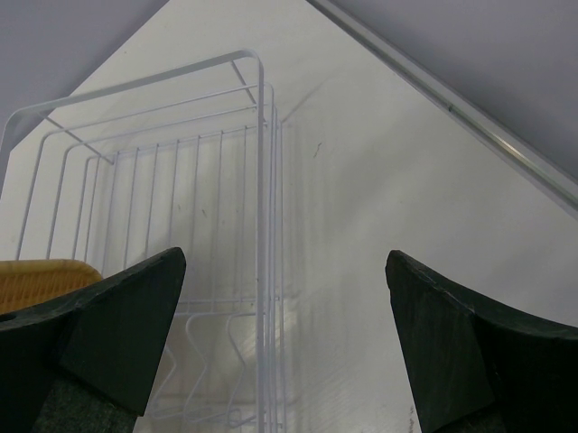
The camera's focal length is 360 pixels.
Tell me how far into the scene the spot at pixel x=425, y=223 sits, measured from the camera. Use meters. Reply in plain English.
The camera's distance to the spot at pixel x=425, y=223 comes out to 0.336 m.
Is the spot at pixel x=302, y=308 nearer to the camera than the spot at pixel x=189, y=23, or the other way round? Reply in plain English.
Of the two, the spot at pixel x=189, y=23 and the spot at pixel x=302, y=308, the one nearest the camera is the spot at pixel x=302, y=308.
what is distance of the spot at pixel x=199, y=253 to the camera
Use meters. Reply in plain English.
Along the camera's viewing axis, the spot at pixel x=199, y=253 is 0.400 m out.
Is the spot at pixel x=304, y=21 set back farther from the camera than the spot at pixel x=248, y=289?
Yes
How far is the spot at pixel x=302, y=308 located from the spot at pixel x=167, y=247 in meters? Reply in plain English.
The Euclidean distance from the spot at pixel x=302, y=308 to the spot at pixel x=167, y=247 measures 0.179 m.
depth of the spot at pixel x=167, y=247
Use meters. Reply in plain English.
Relative to the camera, the spot at pixel x=167, y=247 sits at a depth of 0.414 m.
